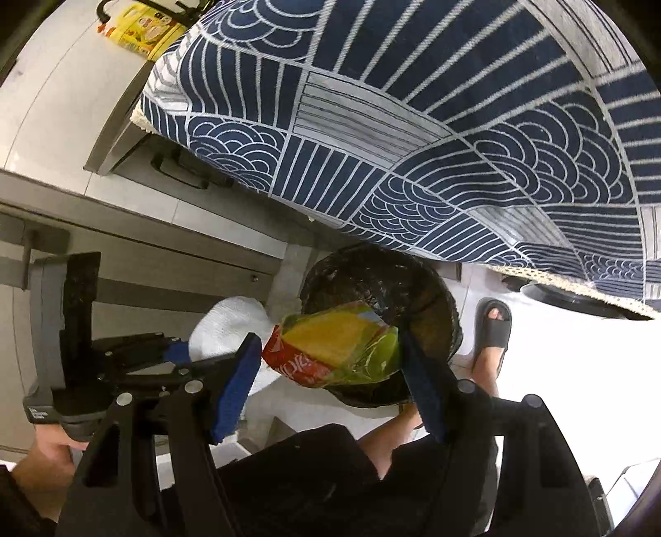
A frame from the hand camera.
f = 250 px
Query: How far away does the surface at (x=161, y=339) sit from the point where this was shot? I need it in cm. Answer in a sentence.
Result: In this image, the depth of the surface at (x=161, y=339) is roughly 18.0 cm.
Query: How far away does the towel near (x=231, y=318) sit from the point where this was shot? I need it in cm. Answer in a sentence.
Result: In this image, the depth of the towel near (x=231, y=318) is roughly 17.7 cm.
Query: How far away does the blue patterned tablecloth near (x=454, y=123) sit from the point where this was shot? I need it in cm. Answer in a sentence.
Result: In this image, the depth of the blue patterned tablecloth near (x=454, y=123) is roughly 8.7 cm.
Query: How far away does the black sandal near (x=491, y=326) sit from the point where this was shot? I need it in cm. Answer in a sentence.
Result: In this image, the depth of the black sandal near (x=491, y=326) is roughly 68.1 cm.
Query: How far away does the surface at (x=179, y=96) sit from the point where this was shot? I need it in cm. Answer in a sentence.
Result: In this image, the depth of the surface at (x=179, y=96) is roughly 10.9 cm.
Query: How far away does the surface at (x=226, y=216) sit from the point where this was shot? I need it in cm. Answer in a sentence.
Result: In this image, the depth of the surface at (x=226, y=216) is roughly 81.9 cm.
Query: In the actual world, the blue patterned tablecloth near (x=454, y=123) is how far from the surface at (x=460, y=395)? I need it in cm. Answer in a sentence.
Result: The surface at (x=460, y=395) lies at a distance from the blue patterned tablecloth near (x=454, y=123) of about 10.8 cm.
